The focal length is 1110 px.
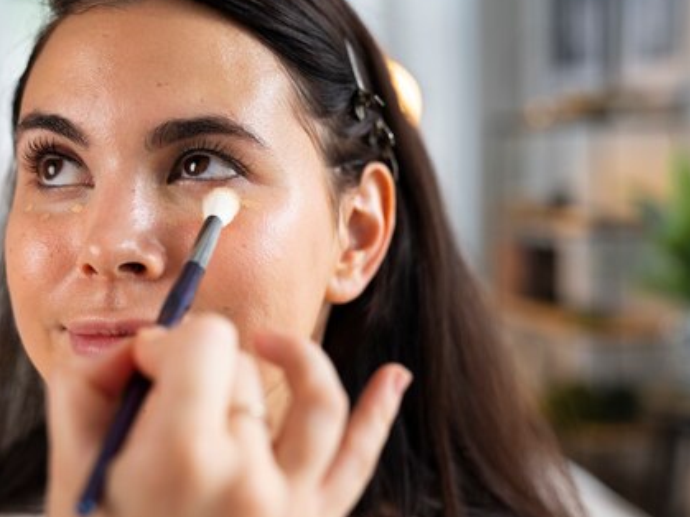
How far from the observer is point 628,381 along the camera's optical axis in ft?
12.3

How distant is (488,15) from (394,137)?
12.6 feet

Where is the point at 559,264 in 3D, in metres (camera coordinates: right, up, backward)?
(0.77, -0.02, -3.98)

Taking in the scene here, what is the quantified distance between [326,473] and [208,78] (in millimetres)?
362

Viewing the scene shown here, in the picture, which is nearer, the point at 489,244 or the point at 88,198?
the point at 88,198

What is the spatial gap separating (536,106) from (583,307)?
0.89m

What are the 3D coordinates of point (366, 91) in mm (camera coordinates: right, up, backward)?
(18, 139, -924)

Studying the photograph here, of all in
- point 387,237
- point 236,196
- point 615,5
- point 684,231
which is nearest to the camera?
point 236,196

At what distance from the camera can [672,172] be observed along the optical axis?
340cm

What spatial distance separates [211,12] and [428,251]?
1.08 ft

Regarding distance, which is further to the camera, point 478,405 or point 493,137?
point 493,137

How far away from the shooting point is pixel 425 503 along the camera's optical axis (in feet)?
3.27

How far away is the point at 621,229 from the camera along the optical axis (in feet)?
11.9

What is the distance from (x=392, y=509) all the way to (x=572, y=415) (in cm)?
263

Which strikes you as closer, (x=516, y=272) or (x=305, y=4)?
(x=305, y=4)

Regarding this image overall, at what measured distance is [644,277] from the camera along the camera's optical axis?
3.19 metres

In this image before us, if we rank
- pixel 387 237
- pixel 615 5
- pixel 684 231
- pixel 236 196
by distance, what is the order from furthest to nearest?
pixel 615 5
pixel 684 231
pixel 387 237
pixel 236 196

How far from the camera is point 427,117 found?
4.31 metres

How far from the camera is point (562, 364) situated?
390 centimetres

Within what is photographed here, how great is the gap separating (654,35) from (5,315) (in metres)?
3.08

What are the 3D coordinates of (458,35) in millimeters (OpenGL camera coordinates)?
(445, 874, -4343)

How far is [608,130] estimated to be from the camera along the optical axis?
155 inches

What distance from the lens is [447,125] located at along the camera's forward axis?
434 centimetres
